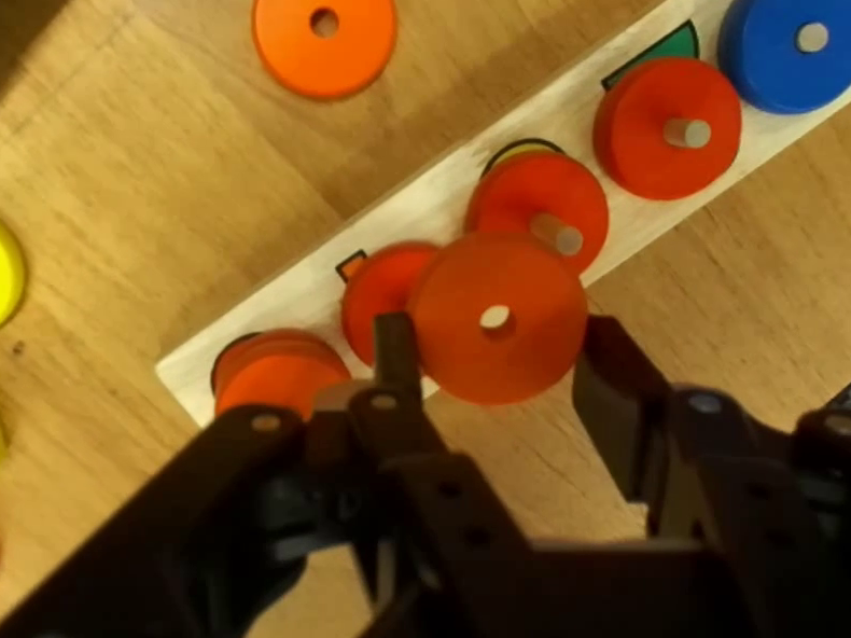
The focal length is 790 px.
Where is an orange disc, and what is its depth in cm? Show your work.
Location: (325, 7)
Opposite edges: (253, 21), (395, 21)
Span in the image = 395 - 253 = 142 px
Physical span ≈ 3.6 cm
Depth = focal length × physical span / span in the image = 790 × 3.6 / 142 = 20.0 cm
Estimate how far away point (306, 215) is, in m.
0.220
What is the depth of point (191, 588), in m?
0.091
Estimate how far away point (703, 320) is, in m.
0.240
